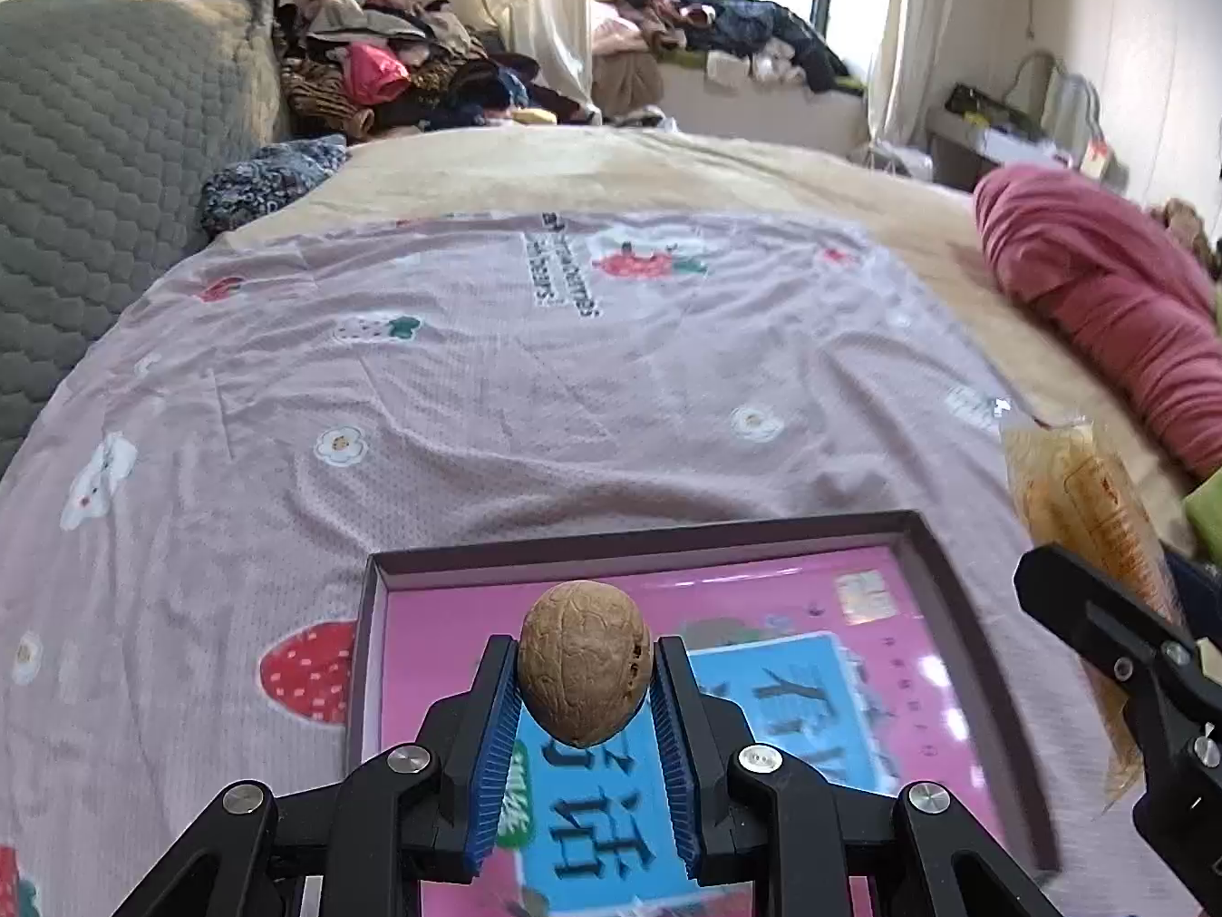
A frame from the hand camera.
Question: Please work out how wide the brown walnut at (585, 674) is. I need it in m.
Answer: about 0.027 m

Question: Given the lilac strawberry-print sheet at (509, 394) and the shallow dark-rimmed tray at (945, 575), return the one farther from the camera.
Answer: the lilac strawberry-print sheet

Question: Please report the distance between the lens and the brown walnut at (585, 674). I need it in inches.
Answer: about 4.0 in

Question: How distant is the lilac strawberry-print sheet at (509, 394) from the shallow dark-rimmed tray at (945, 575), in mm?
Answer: about 294 mm

